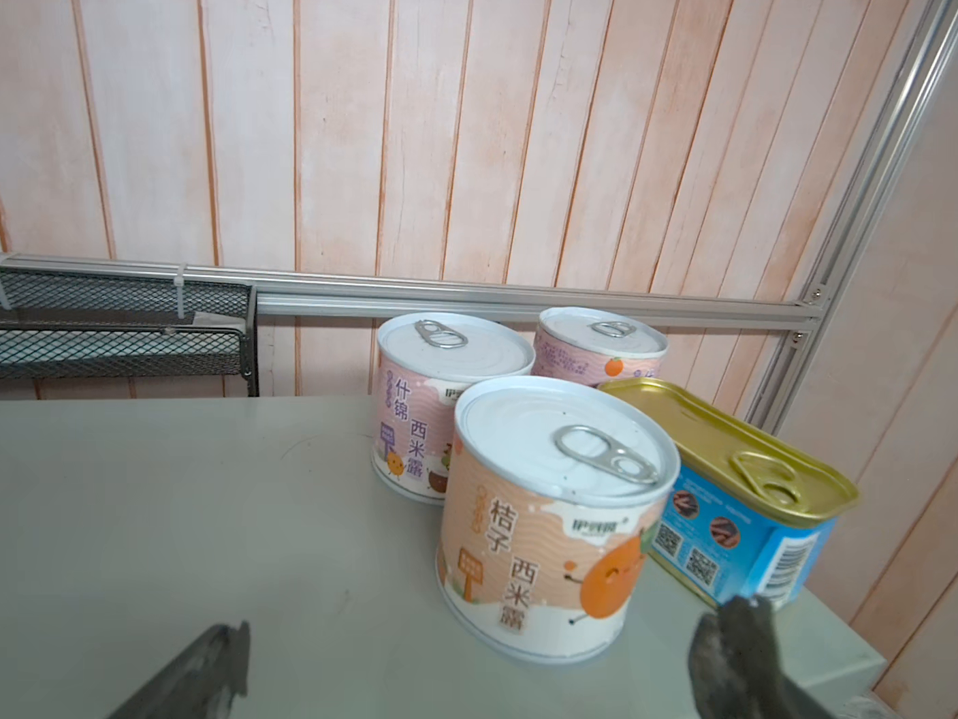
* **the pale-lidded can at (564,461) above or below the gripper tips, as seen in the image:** above
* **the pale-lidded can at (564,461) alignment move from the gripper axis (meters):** 0.033 to the right; 0.003 up
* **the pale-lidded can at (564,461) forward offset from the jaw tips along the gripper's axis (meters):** 0.056
